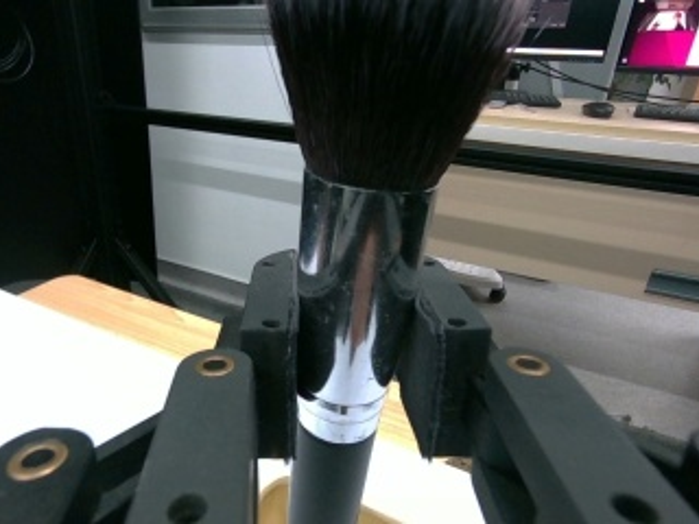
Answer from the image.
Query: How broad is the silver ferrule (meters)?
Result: 0.020 m
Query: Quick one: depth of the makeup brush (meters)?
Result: 0.059 m
